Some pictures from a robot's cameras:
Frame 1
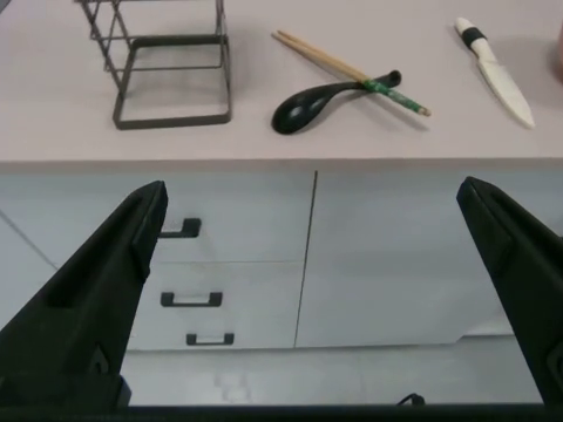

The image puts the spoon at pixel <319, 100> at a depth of 14.2 inches.
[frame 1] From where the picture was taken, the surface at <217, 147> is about 14.0 inches away.
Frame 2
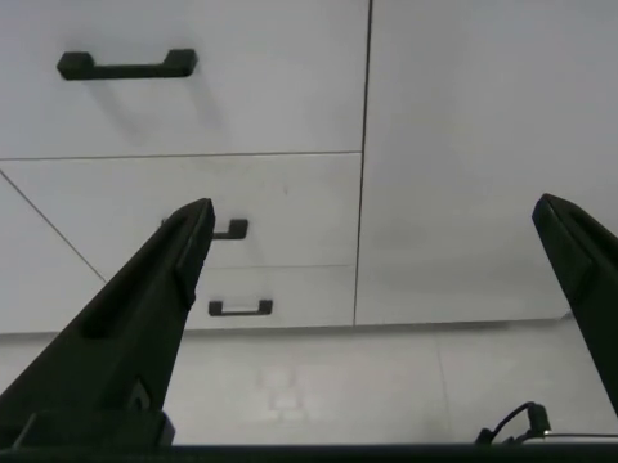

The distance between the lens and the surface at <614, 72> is 12.9 inches.
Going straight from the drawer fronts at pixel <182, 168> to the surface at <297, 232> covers 6.0 inches.
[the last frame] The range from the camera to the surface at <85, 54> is 13.3 inches.
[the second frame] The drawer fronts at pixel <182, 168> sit 17.2 inches from the camera.
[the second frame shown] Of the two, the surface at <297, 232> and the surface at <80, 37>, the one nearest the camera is the surface at <80, 37>.
